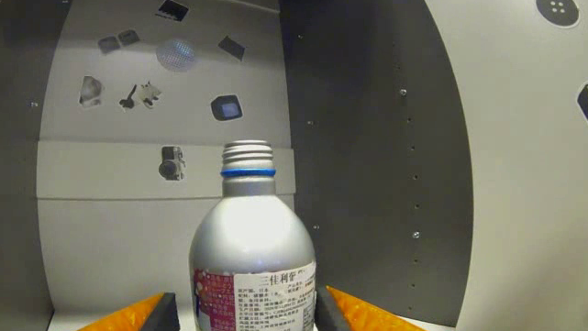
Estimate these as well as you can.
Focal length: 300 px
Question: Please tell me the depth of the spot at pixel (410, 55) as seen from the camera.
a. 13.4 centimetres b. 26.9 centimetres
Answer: b

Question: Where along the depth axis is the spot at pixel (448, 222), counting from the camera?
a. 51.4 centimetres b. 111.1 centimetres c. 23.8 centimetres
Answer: c

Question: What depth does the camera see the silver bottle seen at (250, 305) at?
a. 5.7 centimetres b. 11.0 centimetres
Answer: b

